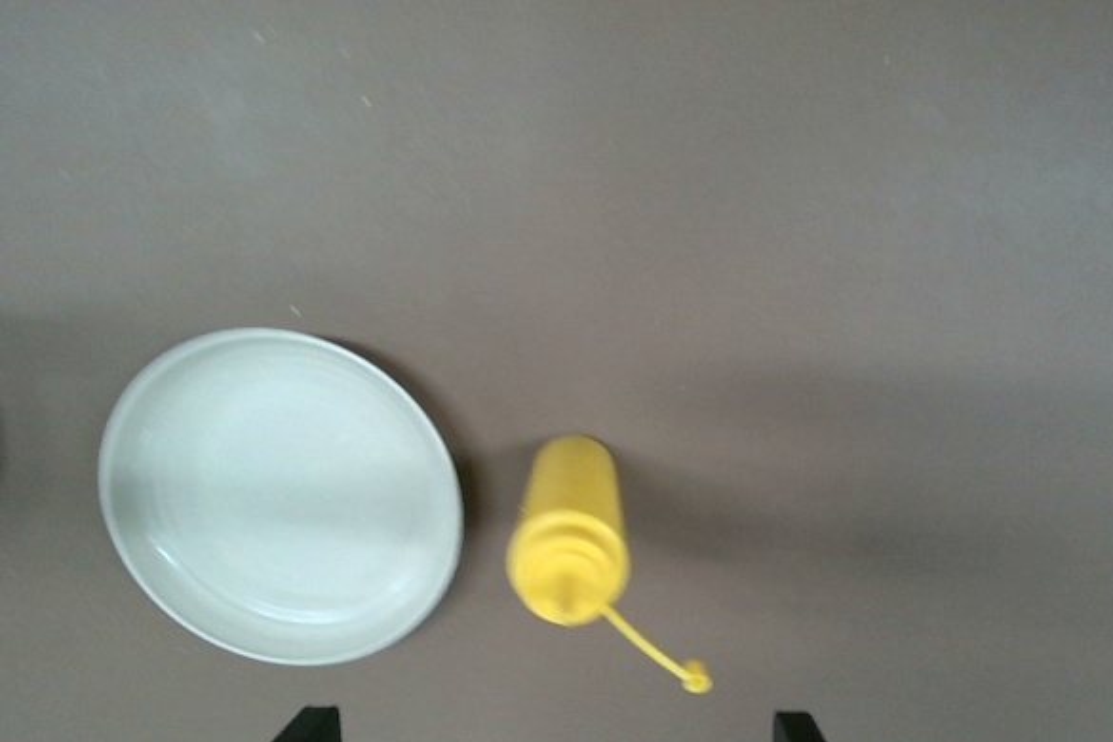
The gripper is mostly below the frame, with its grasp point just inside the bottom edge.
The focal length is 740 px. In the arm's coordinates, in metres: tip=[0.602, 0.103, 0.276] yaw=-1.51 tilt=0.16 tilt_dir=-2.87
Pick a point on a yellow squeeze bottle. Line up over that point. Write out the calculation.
Yellow squeeze bottle: at (566, 527)
Spot straight below the gripper: (571, 508)
Gap right in the picture ≈ -0.002 m
Gap up in the picture ≈ -0.004 m
Picture right, in the arm's axes = (cos(yaw), sin(yaw)) = (cos(-1.51), sin(-1.51)) = (0.061, -0.998)
Picture up, in the arm's axes = (-sin(yaw), cos(yaw)) = (0.998, 0.061)
Move = gap right × picture right + gap up × picture up = -0.002 × (0.061, -0.998) + (-0.004) × (0.998, 0.061) = (-0.004, 0.002) m
Target = tip + move = (0.602, 0.103) + (-0.004, 0.002) = (0.598, 0.105) m
Distance to move = √((-0.004)² + 0.002²) = 0.004 m
Lined up before moving (within 0.02 m)? 0.004 < 0.02, so yes
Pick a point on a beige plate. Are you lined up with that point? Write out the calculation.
Beige plate: at (280, 491)
Spot straight below the gripper: (571, 508)
Gap right in the picture ≈ -0.171 m
Gap up in the picture ≈ -0.029 m (measured in the arm's xy plane; from this camera angle, the point appears above the landing spot)
Picture right, in the arm's axes = (cos(yaw), sin(yaw)) = (cos(-1.51), sin(-1.51)) = (0.061, -0.998)
Picture up, in the arm's axes = (-sin(yaw), cos(yaw)) = (0.998, 0.061)
Move = gap right × picture right + gap up × picture up = -0.171 × (0.061, -0.998) + (-0.029) × (0.998, 0.061) = (-0.039, 0.169) m
Target = tip + move = (0.602, 0.103) + (-0.039, 0.169) = (0.563, 0.272) m
Distance to move = √((-0.039)² + 0.169²) = 0.173 m
Lined up (within 0.02 m)? 0.173 ≥ 0.02, so no
